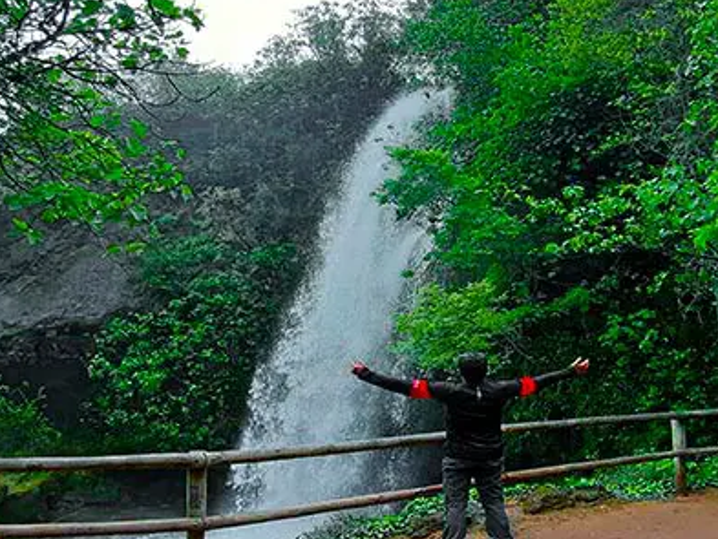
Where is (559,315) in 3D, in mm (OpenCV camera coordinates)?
(3432, 781, 13433)

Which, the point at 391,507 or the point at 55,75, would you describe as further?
the point at 391,507

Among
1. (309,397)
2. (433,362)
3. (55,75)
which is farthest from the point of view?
(309,397)

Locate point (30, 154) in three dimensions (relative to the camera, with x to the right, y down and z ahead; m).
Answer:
(-2.29, -0.80, 5.63)

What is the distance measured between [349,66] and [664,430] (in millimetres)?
14892

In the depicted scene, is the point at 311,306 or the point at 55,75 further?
the point at 311,306

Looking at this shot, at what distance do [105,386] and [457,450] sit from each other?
44.1 feet

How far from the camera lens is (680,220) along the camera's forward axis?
6.77 metres

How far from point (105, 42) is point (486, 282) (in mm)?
7833

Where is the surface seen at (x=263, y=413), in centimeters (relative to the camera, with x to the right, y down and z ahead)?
(-200, 305, 1672)

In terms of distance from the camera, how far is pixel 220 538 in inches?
498

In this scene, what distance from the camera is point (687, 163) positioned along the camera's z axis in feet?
36.4

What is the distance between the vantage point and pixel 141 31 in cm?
551

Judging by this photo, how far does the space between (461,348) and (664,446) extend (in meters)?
3.48

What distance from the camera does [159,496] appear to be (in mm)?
15470

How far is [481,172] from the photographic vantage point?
555 inches

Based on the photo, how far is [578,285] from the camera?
13402 mm

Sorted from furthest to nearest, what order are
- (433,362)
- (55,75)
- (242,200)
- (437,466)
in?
(242,200) > (437,466) > (433,362) > (55,75)

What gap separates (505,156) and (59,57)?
10.2 metres

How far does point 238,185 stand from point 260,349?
5.14 m

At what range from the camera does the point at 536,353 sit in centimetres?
1338

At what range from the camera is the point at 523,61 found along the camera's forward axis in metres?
14.0
